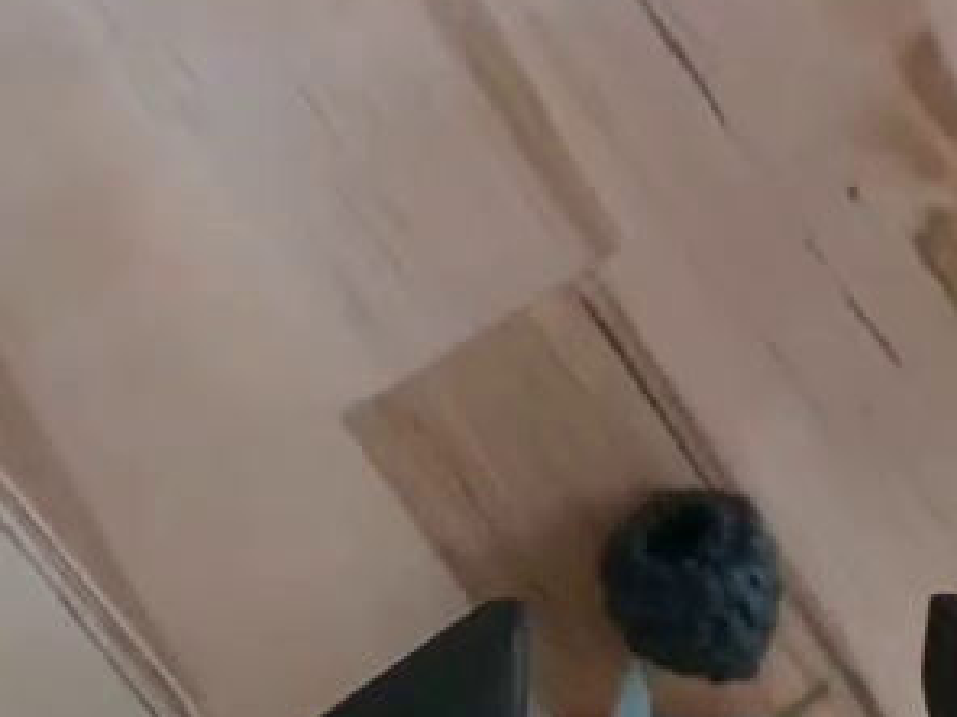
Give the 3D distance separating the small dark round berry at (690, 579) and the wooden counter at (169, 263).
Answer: 7.6 cm
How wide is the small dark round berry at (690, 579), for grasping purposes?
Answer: 2.3 cm
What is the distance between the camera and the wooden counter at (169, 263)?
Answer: 13.2 cm
